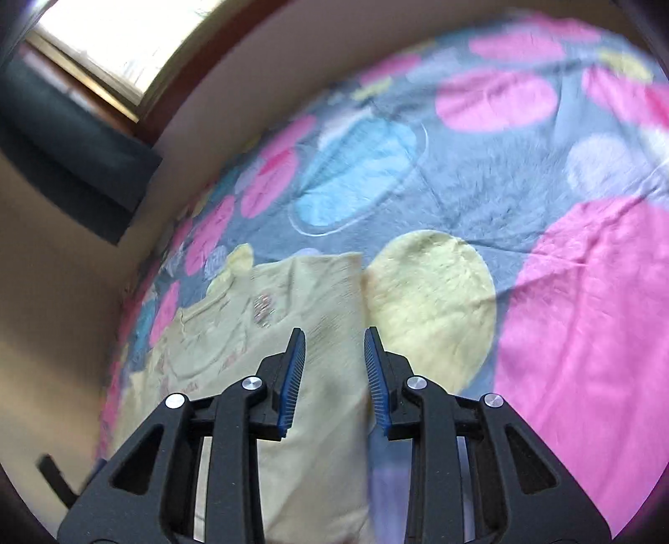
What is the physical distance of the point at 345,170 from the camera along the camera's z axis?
0.235 m

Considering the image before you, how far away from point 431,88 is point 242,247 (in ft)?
0.951

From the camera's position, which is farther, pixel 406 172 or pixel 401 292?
pixel 406 172

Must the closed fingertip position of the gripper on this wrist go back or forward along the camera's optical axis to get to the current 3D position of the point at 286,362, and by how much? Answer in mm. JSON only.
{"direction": "back", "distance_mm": 38}

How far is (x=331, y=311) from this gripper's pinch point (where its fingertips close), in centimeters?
3.1

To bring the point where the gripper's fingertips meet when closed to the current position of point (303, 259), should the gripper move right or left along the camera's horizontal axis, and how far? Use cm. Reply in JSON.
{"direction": "left", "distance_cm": 2.5}

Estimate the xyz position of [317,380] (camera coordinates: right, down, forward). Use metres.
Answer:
(-0.009, 0.062, 0.137)

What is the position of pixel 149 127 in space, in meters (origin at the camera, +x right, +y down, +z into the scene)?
(-0.502, -0.391, 0.487)

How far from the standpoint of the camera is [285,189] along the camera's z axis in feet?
0.968

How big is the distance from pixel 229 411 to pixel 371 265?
12.1 centimetres

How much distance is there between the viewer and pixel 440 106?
0.196m

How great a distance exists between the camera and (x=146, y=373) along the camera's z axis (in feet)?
1.125

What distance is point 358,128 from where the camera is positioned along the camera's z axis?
0.260 m

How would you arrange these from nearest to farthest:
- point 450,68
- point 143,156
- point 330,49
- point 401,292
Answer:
1. point 401,292
2. point 450,68
3. point 330,49
4. point 143,156

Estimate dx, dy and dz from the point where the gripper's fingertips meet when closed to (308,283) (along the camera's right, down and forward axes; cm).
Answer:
(-1.9, -2.8, 5.4)

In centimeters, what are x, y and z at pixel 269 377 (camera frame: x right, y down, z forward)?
(-2.3, 3.7, 8.3)

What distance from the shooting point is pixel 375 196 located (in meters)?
0.190

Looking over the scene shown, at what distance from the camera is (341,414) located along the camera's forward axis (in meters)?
0.117

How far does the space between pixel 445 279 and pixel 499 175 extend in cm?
7.7

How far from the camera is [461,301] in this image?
0.112 m

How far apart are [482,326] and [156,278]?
711 mm

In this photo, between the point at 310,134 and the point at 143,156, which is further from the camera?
the point at 143,156

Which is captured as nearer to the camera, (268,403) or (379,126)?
(268,403)

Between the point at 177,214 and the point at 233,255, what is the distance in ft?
1.898

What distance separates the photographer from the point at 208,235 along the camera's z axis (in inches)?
15.87

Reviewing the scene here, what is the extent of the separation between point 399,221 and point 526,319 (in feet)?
0.330

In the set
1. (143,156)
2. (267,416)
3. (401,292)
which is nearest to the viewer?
(267,416)
